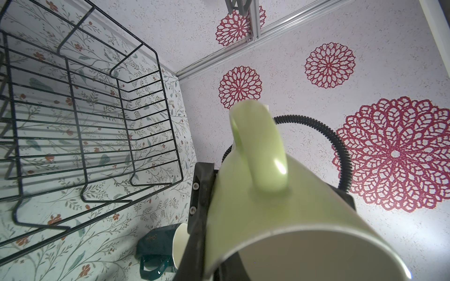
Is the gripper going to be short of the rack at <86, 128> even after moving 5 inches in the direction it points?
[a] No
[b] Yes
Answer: [b]
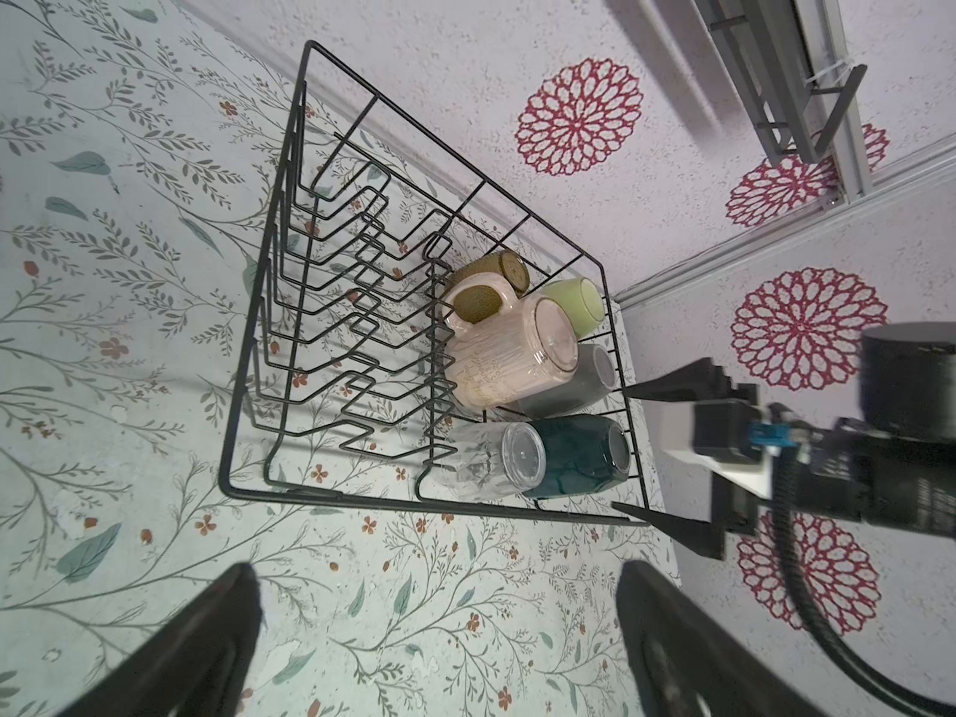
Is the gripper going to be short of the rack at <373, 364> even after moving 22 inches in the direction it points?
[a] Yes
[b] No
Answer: [b]
